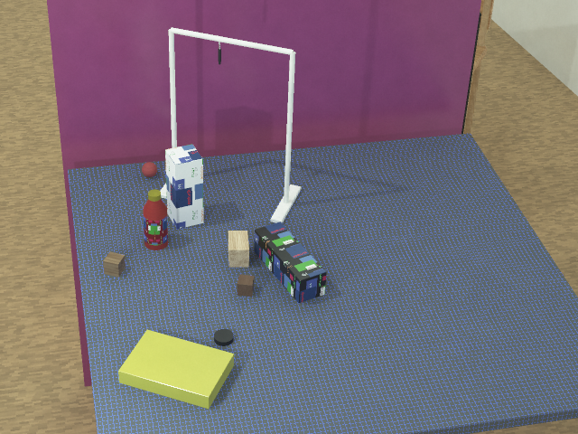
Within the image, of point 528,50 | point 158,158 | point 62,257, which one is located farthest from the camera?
point 528,50

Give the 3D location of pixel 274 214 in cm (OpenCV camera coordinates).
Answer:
(-3.7, -0.6, 276.7)

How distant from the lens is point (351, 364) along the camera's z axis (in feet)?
7.758

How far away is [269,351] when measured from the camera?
7.837 ft

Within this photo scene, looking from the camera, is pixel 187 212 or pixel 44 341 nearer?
pixel 187 212

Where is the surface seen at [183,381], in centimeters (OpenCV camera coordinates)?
(-21.3, 33.1, 225.8)

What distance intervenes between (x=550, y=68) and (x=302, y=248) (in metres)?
3.046

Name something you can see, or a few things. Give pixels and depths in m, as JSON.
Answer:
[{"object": "cap", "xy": [223, 337], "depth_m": 2.400}]

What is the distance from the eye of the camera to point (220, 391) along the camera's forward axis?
7.500 ft

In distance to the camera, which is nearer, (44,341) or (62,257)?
(44,341)

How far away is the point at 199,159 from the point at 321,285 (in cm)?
42.1

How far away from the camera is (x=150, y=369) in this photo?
2.282 metres

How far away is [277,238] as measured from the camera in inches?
102.36

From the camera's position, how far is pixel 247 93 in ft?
9.841

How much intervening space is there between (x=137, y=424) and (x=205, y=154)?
41.57 inches

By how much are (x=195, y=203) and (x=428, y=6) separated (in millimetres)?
837

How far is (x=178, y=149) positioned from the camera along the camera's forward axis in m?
2.664

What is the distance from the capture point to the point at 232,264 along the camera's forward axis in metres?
2.607
